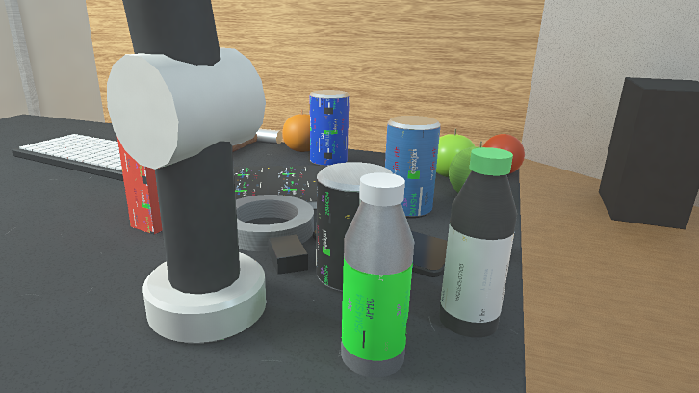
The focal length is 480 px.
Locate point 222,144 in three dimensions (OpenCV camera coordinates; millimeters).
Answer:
(-95, -39, 354)

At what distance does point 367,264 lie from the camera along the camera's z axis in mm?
320

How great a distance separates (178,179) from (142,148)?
33mm

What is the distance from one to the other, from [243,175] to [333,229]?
33.4 cm

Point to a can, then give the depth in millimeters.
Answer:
[328, 126], 786 millimeters

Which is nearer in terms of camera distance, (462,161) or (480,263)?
(480,263)

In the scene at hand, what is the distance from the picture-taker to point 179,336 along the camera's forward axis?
37.1cm

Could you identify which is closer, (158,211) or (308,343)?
(308,343)

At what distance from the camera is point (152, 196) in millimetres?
541

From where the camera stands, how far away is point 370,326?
13.25 inches

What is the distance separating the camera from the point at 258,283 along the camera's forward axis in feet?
1.320

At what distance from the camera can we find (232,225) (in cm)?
38.4

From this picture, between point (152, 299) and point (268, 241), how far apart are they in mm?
165

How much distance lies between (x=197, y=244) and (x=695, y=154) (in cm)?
273.5

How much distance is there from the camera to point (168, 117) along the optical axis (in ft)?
1.006

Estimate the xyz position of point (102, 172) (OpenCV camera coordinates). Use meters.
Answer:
(-0.392, -0.037, 0.735)

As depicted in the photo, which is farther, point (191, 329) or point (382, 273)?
point (191, 329)

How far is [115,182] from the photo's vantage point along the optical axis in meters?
0.717

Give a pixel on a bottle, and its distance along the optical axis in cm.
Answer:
(478, 247), 37.1 cm
